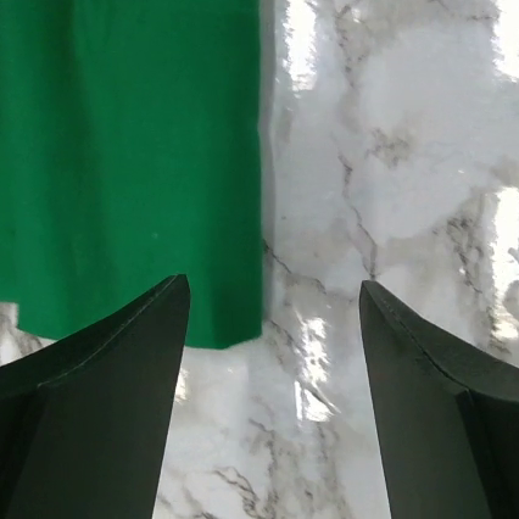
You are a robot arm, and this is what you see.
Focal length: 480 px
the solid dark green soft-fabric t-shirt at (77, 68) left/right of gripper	Left
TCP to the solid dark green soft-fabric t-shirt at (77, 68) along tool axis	80 mm
